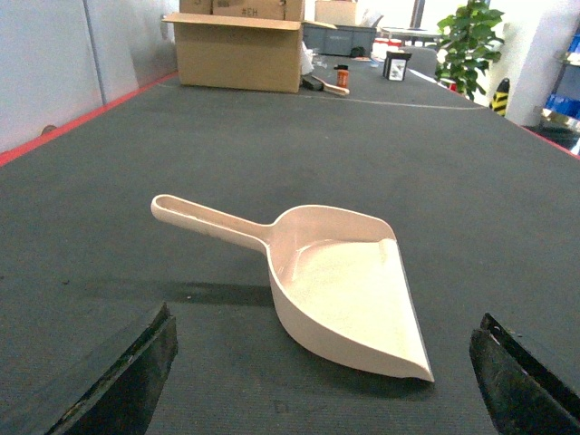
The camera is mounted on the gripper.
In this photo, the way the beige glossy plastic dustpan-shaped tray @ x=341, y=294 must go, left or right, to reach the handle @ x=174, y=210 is left.
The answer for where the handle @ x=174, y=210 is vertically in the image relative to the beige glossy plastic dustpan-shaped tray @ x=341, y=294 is up.
